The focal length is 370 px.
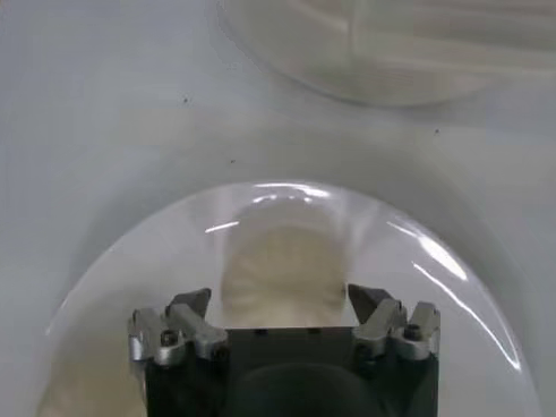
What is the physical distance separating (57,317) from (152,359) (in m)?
0.12

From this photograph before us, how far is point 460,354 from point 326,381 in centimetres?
15.9

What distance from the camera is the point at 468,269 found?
0.792ft

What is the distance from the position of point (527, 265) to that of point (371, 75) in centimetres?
17.6

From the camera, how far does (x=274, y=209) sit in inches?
9.76

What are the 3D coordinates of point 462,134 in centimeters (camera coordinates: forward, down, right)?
(27.9, -5.5, 13.7)

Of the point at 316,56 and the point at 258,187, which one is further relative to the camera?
the point at 316,56

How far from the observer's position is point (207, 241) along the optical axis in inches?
9.71

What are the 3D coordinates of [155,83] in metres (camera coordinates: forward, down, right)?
(0.283, -0.095, -0.093)

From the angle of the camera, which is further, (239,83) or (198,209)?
(239,83)

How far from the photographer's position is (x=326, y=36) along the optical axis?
0.29 meters

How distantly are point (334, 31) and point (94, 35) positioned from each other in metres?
0.19

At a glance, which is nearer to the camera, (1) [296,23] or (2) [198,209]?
(2) [198,209]

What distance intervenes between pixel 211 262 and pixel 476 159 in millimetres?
205

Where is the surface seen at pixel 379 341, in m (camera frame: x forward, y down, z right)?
(0.148, 0.053, 0.040)

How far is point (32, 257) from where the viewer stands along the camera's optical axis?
261 millimetres

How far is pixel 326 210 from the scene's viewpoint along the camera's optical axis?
0.25 meters

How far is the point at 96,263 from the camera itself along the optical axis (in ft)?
0.76

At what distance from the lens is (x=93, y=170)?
272mm

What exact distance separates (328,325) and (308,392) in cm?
13.5

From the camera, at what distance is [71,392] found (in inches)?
9.07
